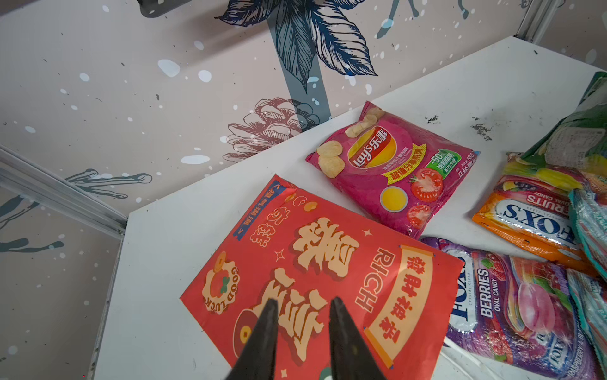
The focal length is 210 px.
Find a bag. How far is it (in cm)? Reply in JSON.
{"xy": [328, 263], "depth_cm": 22.8}
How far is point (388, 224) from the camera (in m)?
0.34
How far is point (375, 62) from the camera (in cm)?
52.4
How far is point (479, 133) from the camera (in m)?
0.43
